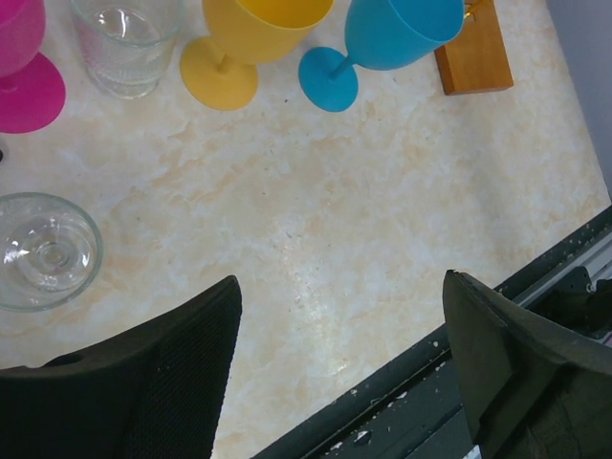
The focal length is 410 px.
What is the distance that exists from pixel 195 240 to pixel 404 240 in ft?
0.78

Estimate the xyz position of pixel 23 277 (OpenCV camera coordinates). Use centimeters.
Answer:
(-21.0, 3.6, 32.9)

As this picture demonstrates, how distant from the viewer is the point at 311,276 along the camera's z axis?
17.10 inches

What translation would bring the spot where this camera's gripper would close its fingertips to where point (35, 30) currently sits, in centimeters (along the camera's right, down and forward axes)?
(-16.3, -12.9, 9.3)

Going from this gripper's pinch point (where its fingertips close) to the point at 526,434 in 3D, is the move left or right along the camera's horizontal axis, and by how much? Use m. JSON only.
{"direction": "right", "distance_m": 0.030}

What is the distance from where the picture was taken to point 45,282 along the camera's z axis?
33.5 cm

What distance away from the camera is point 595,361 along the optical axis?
0.07 meters

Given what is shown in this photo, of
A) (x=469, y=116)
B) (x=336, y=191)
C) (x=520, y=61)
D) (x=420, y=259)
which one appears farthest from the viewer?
(x=520, y=61)

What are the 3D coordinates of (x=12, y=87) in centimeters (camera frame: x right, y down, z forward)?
(-22.8, -11.1, 34.4)

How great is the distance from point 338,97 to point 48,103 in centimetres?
27.3

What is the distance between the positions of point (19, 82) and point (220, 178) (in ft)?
0.56

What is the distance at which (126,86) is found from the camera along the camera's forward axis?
0.34 metres

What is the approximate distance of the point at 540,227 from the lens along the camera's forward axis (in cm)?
59.0

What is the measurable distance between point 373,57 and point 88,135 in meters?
0.25

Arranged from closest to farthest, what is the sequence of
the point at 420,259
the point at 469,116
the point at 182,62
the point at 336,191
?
1. the point at 182,62
2. the point at 336,191
3. the point at 420,259
4. the point at 469,116

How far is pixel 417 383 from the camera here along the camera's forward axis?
472 millimetres

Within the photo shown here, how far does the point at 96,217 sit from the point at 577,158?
0.70 metres

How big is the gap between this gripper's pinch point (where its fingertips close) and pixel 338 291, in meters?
0.30

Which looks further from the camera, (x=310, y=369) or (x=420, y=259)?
(x=420, y=259)

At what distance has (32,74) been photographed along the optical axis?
0.35 meters

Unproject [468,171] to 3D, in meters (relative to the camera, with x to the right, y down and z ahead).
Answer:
(0.220, -0.078, 0.540)

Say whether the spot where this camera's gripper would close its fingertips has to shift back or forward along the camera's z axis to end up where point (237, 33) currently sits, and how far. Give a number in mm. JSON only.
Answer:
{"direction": "forward", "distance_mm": 133}

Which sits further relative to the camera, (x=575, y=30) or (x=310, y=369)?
(x=575, y=30)

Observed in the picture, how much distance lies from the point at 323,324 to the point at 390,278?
9.8 cm

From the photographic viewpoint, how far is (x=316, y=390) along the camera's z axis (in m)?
0.42

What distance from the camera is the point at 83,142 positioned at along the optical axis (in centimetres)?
36.4
